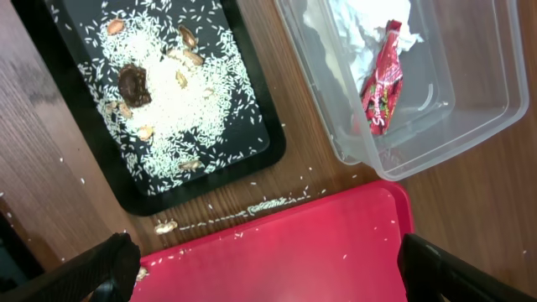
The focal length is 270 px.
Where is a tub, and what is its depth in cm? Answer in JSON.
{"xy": [471, 126], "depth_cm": 29.7}
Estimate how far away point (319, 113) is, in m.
0.347
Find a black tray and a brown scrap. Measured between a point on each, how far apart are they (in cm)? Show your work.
Black tray: at (264, 155), depth ≈ 33.8 cm
Brown scrap: at (165, 226), depth ≈ 33.0 cm
Difference in the image plane ≈ 14.8 cm
Depth difference = 33.8 - 33.0 = 0.8 cm
Straight-line distance = √(difference in the image plane² + depth difference²) = √(14.8² + 0.8²) = 14.8 cm
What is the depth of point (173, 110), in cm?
31.0
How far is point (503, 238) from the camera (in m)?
0.450
